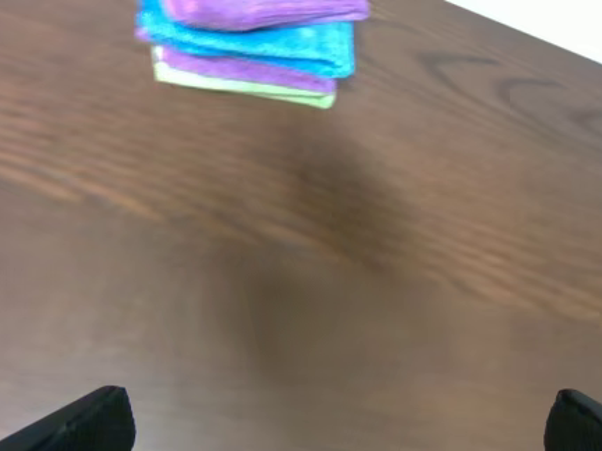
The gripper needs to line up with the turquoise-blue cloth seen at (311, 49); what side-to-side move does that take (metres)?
The horizontal offset in the image from the tool tip to the turquoise-blue cloth seen at (311, 49) is 0.019 metres to the left.
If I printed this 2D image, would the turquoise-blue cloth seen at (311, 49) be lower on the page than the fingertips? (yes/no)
No.
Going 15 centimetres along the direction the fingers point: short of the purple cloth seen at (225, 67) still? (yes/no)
yes
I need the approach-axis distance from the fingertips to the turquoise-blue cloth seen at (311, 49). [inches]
Ignoring sideways offset, the turquoise-blue cloth seen at (311, 49) is ahead of the fingertips along the approach axis by 12.2 inches.
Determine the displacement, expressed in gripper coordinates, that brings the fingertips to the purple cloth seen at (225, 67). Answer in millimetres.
Using the gripper's own axes, the move from the fingertips to the purple cloth seen at (225, 67) is 89 millimetres to the left, 45 millimetres up and 321 millimetres forward.
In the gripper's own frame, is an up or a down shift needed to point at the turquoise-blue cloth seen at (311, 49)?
For pointing at the turquoise-blue cloth seen at (311, 49), the required vertical shift in gripper coordinates is up.
